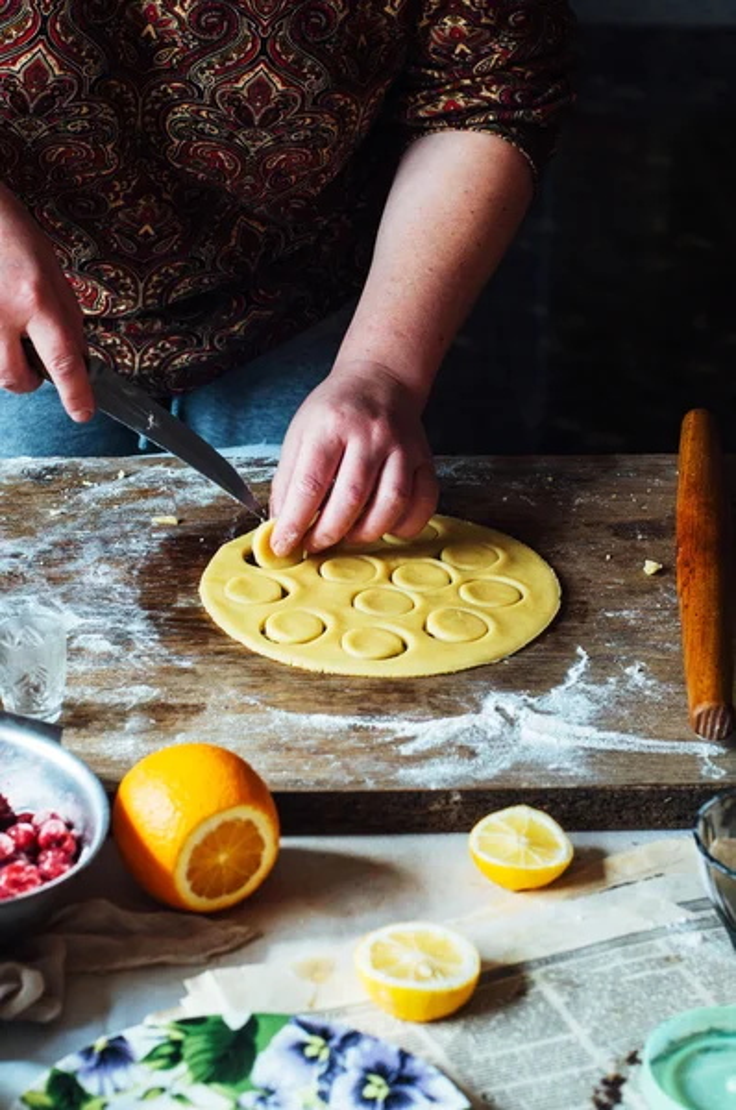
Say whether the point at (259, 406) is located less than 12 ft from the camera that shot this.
Yes
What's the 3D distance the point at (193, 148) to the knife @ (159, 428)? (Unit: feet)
0.7 ft
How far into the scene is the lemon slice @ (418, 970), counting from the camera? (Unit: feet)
3.2 ft
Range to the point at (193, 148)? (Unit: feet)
4.7 ft
